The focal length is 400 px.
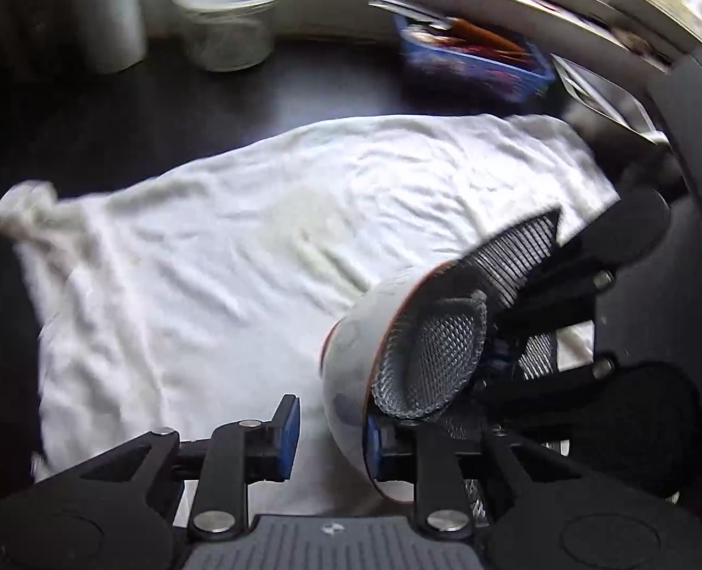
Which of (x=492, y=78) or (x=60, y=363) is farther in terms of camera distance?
(x=492, y=78)

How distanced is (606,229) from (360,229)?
0.165 m

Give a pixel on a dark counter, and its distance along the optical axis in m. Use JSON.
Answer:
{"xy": [174, 109], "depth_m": 0.313}

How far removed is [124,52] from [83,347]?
13.07 inches

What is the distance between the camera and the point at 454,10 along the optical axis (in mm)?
364

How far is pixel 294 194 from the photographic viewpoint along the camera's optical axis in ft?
0.924

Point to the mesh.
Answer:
(435, 364)

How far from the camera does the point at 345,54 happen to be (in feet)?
1.259

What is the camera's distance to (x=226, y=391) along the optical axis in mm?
213

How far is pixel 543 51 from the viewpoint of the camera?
0.384 metres

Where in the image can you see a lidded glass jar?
[227,24]

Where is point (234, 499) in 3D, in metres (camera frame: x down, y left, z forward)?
(0.039, 0.021, 0.063)

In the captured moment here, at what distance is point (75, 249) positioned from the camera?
0.226 m

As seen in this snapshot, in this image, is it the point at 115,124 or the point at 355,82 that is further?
the point at 355,82

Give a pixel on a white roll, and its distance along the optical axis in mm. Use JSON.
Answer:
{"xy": [116, 18], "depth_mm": 287}

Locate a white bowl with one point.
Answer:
(355, 358)

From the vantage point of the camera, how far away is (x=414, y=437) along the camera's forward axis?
0.095 m

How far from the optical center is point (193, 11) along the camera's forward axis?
0.898ft

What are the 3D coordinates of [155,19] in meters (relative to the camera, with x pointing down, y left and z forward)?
(-0.317, 0.222, 0.348)

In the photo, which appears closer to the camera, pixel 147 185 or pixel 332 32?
pixel 147 185

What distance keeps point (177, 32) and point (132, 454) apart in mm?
477

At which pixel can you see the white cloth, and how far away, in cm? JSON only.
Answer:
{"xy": [227, 252], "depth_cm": 25.3}

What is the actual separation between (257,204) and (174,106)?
0.494 ft
